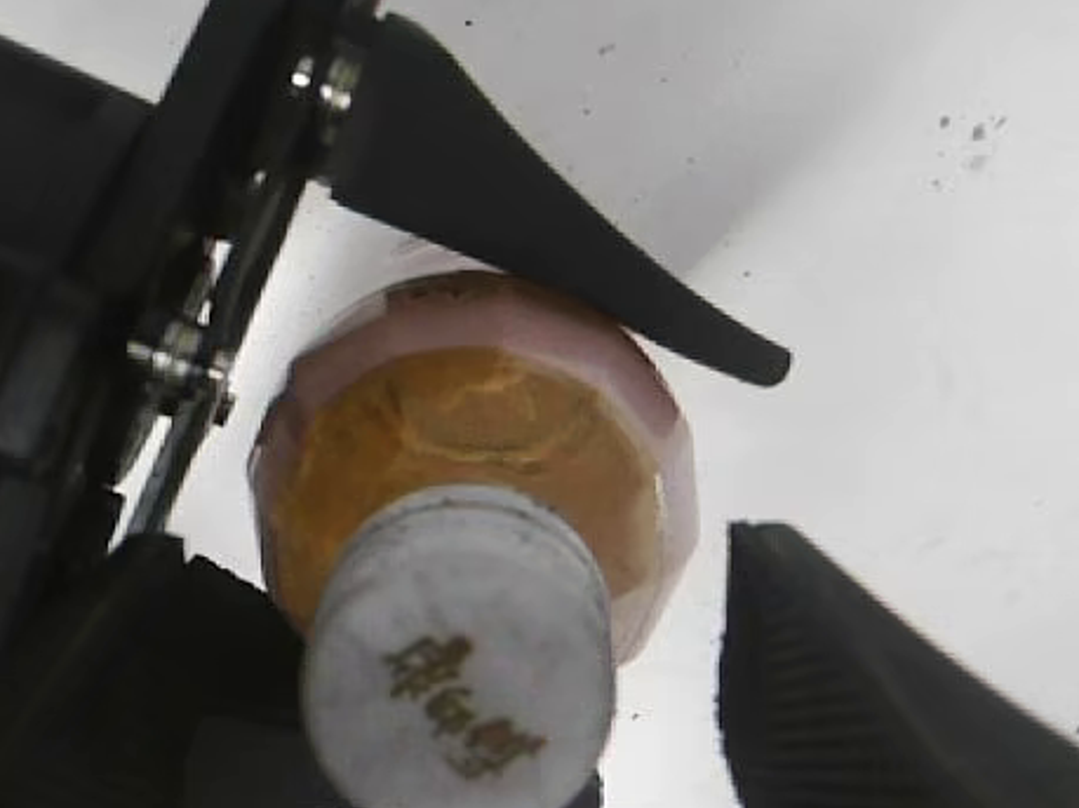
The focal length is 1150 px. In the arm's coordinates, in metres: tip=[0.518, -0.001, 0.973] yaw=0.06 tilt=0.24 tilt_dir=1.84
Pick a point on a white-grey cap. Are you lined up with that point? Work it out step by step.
White-grey cap: pixel (457, 668)
Spot straight below the gripper: (459, 618)
Gap right in the image ≈ 0.000 m
Gap up in the image ≈ 0.004 m
Image right, in the arm's axes = (cos(yaw), sin(yaw)) = (cos(0.06), sin(0.06)) = (0.998, 0.060)
Image up, in the arm's axes = (-sin(yaw), cos(yaw)) = (-0.060, 0.998)
Move = gap right × image right + gap up × image up = 0.000 × (0.998, 0.060) + 0.004 × (-0.060, 0.998) = (0.000, 0.004) m
Goal = tip + move = (0.518, -0.001) + (0.000, 0.004) = (0.518, 0.003) m
Length of the move = √(0.000² + 0.004²) = 0.004 m
Lined up (within 0.02 m)? 0.004 < 0.02, so yes
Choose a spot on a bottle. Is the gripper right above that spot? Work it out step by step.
Bottle: pixel (461, 419)
Spot straight below the gripper: (459, 618)
Gap right in the image ≈ 0.000 m
Gap up in the image ≈ 0.017 m
Image right, in the arm's axes = (cos(yaw), sin(yaw)) = (cos(0.06), sin(0.06)) = (0.998, 0.060)
Image up, in the arm's axes = (-sin(yaw), cos(yaw)) = (-0.060, 0.998)
Move = gap right × image right + gap up × image up = 0.000 × (0.998, 0.060) + 0.017 × (-0.060, 0.998) = (-0.001, 0.017) m
Goal = tip + move = (0.518, -0.001) + (-0.001, 0.017) = (0.517, 0.016) m
Length of the move = √((-0.001)² + 0.017²) = 0.017 m
Lined up (within 0.02 m)? 0.017 < 0.02, so yes
